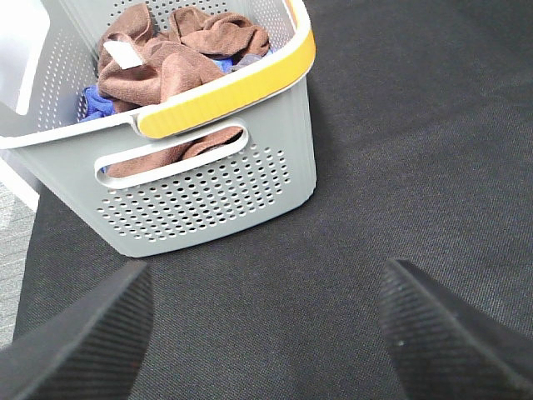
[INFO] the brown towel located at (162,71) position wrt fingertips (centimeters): left 10, up 3, forward 32
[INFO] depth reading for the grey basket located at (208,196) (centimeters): 37
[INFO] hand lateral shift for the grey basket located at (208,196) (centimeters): left 5
